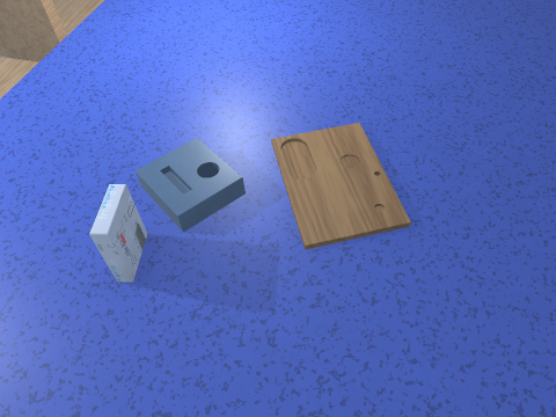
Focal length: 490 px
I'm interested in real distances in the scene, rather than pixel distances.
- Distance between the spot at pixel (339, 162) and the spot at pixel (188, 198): 22.4 cm
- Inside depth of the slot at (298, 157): 0.7 cm
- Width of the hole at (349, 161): 2.9 cm
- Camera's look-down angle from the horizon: 49°
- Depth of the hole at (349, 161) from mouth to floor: 0.3 cm
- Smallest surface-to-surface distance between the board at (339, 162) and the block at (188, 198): 5.7 cm
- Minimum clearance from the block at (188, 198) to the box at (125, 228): 3.6 cm
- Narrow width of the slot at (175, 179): 1.4 cm
